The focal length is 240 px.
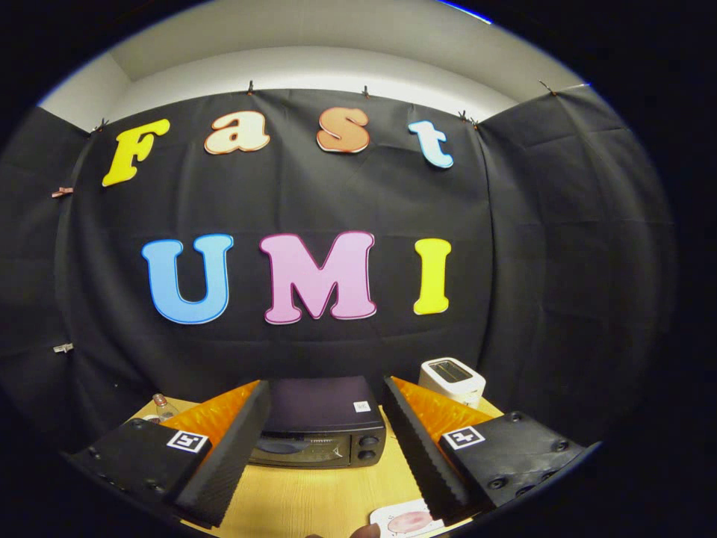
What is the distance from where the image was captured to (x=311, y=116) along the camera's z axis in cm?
73.9

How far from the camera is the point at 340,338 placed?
0.77 m

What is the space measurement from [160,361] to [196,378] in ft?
0.52

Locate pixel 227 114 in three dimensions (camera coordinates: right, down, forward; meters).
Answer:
(-0.480, -0.710, 0.668)

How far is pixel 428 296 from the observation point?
85.1 cm

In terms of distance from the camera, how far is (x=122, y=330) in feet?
1.77

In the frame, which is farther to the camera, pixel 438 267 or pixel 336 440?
pixel 438 267

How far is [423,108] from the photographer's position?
2.936 ft

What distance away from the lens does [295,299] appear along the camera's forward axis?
73.4cm

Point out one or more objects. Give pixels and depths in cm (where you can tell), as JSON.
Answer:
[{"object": "light wooden table", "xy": [307, 501]}, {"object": "white slot toaster", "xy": [452, 379], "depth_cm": 55.6}, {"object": "small glass jar", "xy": [163, 405]}]

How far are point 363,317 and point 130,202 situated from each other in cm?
98.9

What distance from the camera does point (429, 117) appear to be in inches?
35.37

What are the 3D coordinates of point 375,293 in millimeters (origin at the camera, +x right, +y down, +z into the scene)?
(56, 90, 796)

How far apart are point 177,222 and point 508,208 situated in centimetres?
128.8

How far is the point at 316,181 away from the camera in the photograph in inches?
29.37

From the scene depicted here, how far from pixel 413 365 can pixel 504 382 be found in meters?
0.49

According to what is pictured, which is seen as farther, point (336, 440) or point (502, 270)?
point (502, 270)

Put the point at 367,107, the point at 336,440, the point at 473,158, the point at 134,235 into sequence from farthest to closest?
the point at 473,158 > the point at 367,107 > the point at 134,235 > the point at 336,440
